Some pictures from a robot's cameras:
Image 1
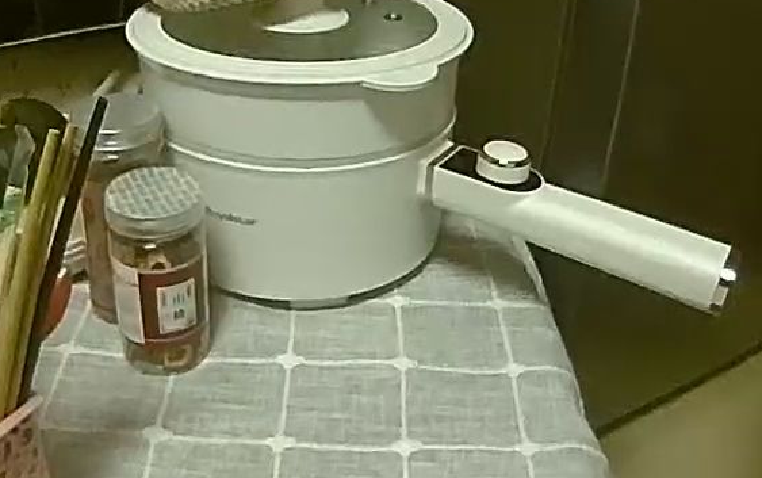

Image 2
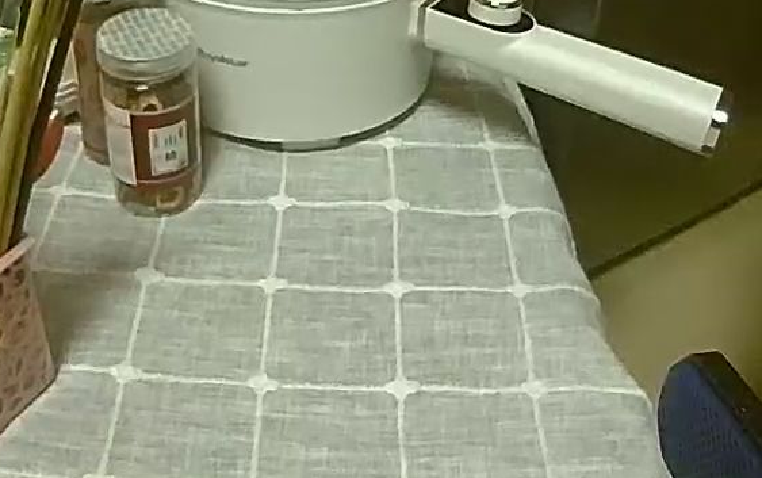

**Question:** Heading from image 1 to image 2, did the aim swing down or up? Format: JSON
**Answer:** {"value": "down"}

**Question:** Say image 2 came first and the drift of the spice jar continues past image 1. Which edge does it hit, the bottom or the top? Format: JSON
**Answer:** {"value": "the bottom"}

